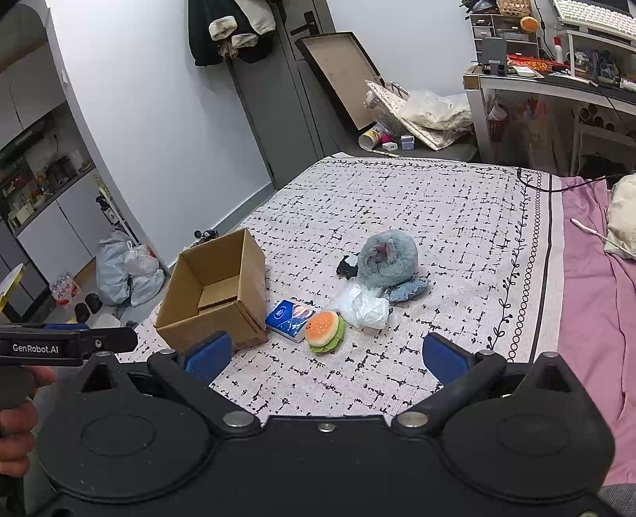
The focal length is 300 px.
- Suppose the image is cut in two down the middle and only the left piece is saved. Is the part of the cardboard box @ (215,291) in the saved piece?
- Yes.
- Would turning the camera left reduce the error in centring the cardboard box @ (215,291)?
- Yes.
